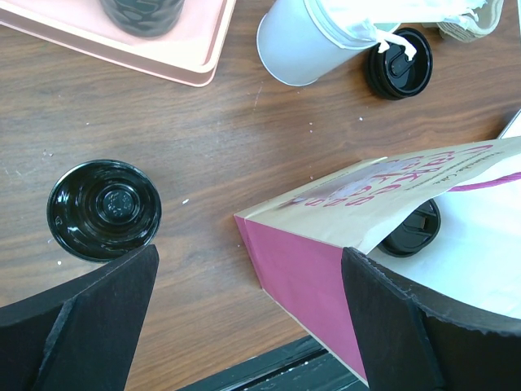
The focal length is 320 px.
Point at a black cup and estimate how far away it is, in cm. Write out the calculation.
Position in the image: (143, 18)
Edges: (110, 18), (178, 18)
Size in pixels = 178 - 110 = 68 px
Physical size ≈ 6.8 cm
Depth = focal length · physical size / size in pixels = 320 · 6.8 / 68 = 32.0 cm
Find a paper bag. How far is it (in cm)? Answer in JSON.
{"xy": [295, 234], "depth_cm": 22.9}
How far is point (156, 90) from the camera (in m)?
0.369
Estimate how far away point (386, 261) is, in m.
0.366
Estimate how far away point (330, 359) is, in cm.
46.7
